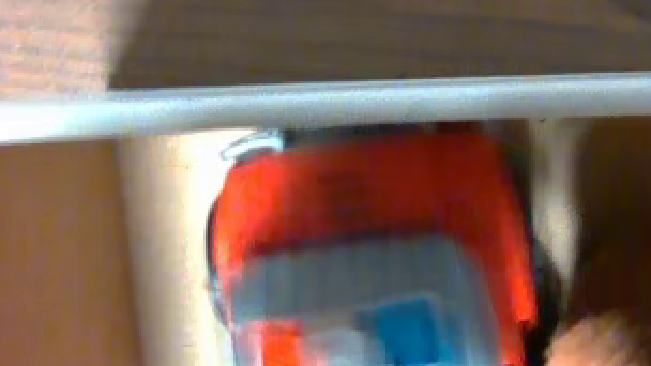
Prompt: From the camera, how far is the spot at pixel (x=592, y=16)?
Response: I'd estimate 15.3 centimeters.

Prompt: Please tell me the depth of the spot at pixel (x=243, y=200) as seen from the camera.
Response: Depth: 12.4 centimeters.

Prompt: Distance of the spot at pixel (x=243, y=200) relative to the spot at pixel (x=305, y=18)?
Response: It comes to 5.8 centimeters.

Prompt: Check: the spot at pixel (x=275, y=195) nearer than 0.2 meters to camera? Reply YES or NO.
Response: YES

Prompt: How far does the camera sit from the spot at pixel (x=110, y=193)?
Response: Around 16.9 centimeters.

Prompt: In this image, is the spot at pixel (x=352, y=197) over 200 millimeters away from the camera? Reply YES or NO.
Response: NO

